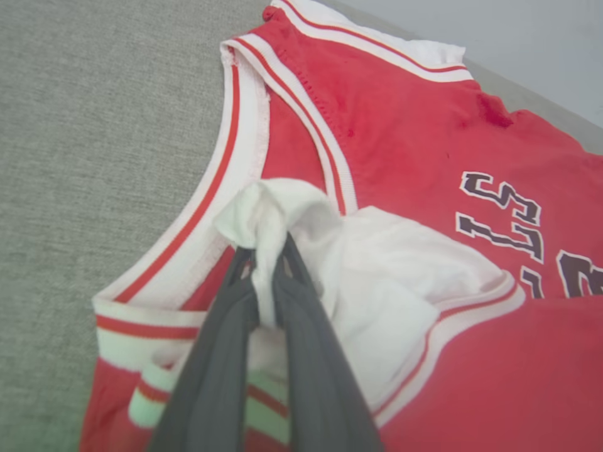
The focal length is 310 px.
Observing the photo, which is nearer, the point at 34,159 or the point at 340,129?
the point at 34,159

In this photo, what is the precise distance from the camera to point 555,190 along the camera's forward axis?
233mm

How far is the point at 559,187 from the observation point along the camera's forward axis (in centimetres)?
23.7

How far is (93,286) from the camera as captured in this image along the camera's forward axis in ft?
0.318

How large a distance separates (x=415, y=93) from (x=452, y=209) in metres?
0.086

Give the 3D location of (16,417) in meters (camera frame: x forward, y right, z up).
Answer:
(0.077, -0.078, -0.053)

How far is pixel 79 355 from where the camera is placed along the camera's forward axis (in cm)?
8.8

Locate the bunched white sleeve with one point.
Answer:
(267, 208)

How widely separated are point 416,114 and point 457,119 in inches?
1.65

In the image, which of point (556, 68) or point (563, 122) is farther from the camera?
point (556, 68)

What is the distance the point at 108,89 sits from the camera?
0.436 ft

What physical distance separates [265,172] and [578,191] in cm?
25.3

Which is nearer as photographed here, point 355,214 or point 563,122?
point 355,214

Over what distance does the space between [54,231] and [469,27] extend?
2.062 feet

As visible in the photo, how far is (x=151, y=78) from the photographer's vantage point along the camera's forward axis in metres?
0.145

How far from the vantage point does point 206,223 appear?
119mm

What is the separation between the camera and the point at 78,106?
0.123 meters

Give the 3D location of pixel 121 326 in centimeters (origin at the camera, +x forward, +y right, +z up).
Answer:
(9.3, -5.6, -3.2)
